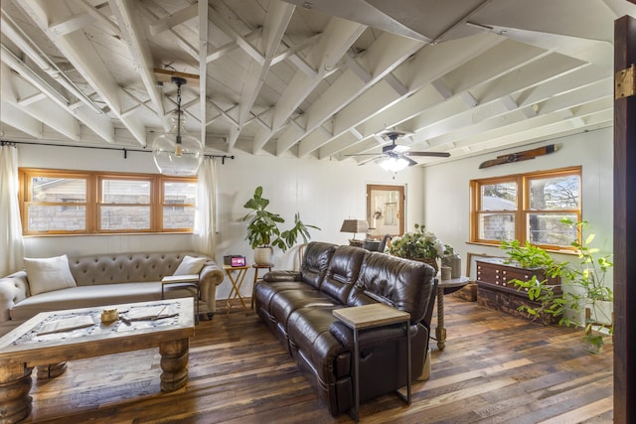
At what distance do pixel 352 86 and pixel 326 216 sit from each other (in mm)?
3254

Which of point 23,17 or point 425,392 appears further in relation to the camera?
point 425,392

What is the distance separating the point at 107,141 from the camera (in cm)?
412

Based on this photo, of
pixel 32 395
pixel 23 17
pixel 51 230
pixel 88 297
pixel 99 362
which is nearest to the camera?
pixel 23 17

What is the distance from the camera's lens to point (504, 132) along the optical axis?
4.10m

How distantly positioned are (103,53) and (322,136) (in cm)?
261

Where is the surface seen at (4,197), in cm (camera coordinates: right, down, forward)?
(-394, -19, 373)

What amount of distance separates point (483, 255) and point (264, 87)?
14.7 feet

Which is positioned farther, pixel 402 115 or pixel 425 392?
pixel 402 115

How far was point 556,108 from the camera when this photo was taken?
9.77ft

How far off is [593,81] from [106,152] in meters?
5.67

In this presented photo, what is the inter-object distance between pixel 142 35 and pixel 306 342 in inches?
101

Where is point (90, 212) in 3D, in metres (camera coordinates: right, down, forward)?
(-3.32, 0.00, 4.34)

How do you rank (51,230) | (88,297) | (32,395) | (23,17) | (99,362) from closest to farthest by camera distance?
(23,17)
(32,395)
(99,362)
(88,297)
(51,230)

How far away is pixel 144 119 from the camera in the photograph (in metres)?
4.09

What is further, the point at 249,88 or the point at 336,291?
the point at 336,291

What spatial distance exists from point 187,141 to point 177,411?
208cm

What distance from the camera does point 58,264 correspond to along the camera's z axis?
3783mm

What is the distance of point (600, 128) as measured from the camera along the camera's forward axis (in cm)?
365

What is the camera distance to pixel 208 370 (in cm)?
266

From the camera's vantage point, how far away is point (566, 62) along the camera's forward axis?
6.97 ft

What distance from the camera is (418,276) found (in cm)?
239

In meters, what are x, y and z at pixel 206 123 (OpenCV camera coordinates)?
(-1.33, -1.05, 3.52)
